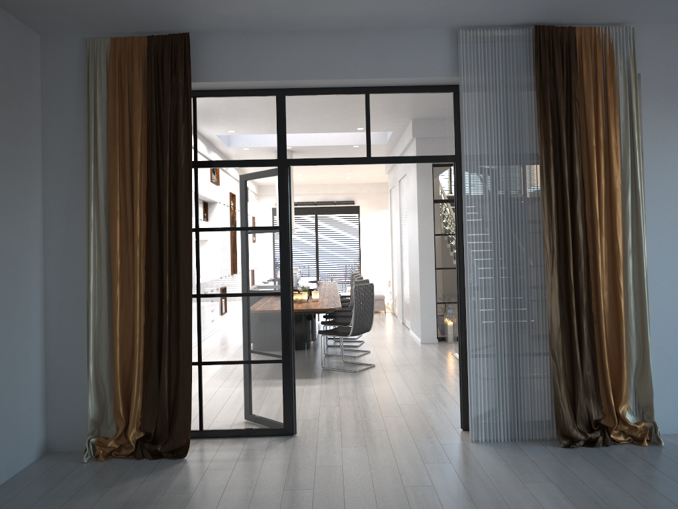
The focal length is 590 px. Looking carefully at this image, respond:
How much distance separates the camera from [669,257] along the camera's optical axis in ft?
14.4

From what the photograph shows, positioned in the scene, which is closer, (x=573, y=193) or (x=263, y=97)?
(x=573, y=193)

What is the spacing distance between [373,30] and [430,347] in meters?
5.17

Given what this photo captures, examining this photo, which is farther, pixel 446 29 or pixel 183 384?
pixel 446 29

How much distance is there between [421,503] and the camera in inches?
130

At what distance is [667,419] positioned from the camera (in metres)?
4.37

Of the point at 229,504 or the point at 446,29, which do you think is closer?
the point at 229,504

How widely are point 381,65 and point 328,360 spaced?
4.31 meters

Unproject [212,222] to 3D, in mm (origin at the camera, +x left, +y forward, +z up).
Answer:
(989, 4577, 131)

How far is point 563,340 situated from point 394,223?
8.05 metres

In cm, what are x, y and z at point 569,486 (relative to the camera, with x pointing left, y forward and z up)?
(-137, 348, -146)

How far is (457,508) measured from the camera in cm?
322

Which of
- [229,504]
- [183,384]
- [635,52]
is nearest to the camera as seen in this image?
[229,504]

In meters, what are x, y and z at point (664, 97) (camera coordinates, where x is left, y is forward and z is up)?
(-2.45, 4.42, 1.07)

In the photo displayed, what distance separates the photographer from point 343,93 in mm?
4598

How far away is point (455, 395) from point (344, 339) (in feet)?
12.6

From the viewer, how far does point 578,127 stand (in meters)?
4.32

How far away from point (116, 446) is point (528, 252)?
10.8 feet

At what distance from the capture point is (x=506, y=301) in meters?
4.35

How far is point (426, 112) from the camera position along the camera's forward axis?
4614mm

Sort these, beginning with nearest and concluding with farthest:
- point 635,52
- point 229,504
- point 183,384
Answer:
1. point 229,504
2. point 183,384
3. point 635,52

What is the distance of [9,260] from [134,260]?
0.79 metres

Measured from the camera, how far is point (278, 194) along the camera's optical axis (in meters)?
4.58
